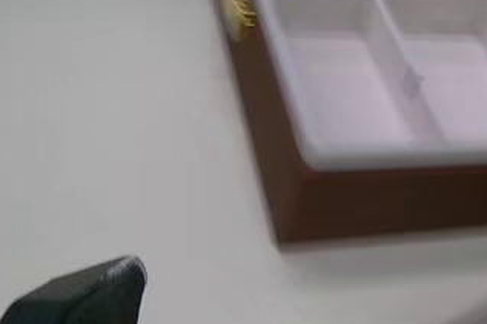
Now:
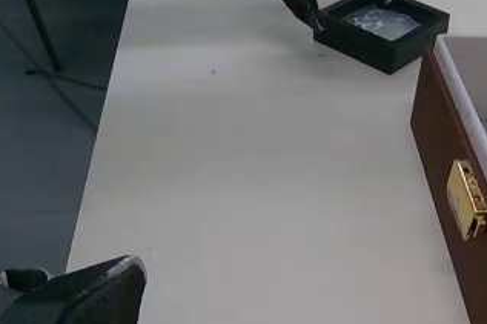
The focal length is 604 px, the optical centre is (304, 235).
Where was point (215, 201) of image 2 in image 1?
[1, 11]
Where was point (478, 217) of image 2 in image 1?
[246, 18]
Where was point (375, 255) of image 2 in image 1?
[160, 63]
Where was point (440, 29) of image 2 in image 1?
out of view
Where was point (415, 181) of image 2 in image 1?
[201, 3]
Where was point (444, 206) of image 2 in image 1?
[223, 22]
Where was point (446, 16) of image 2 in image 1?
out of view
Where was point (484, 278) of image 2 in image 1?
[248, 75]
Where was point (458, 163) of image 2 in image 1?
out of view
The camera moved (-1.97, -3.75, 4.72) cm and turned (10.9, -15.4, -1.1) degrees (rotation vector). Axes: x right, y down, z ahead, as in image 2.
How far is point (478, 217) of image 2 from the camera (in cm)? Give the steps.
Match in image 1: (246, 18)
Lens distortion: small
Without the rotation = (246, 18) rotated by (-10.9, 15.4, 1.1) degrees = (412, 140)
Disparity in y = 140 - 217 = -77 px
Pixels from centre = 140 - 235 = -95 px
Depth = (focal length * move down - pixels from centre * move ahead) / disparity = (604 * (-3.75) - (-95) * 4.72) / (-77) = (-2265 - (-448.4)) / (-77) = -1816.6 / (-77) = 23.6 cm
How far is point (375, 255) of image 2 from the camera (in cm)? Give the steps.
Match in image 1: (160, 63)
Lens distortion: small
Without the rotation = (160, 63) rotated by (-10.9, 15.4, 1.1) degrees = (330, 185)
Disparity in y = 185 - 255 = -70 px
Pixels from centre = 185 - 235 = -50 px
Depth = (focal length * move down - pixels from centre * move ahead) / disparity = (604 * (-3.75) - (-50) * 4.72) / (-70) = (-2265 - (-236)) / (-70) = -2029 / (-70) = 29.0 cm
